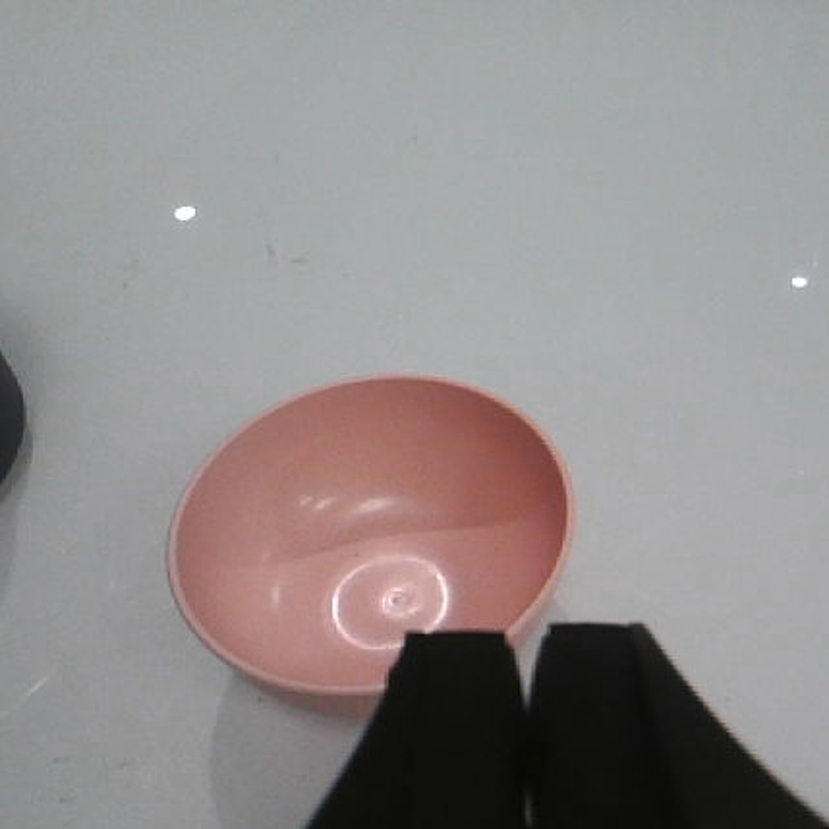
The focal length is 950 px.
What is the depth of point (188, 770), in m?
0.324
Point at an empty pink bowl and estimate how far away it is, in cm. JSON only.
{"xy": [377, 532], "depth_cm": 36.9}
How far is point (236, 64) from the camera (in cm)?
68.9
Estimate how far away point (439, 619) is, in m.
0.346
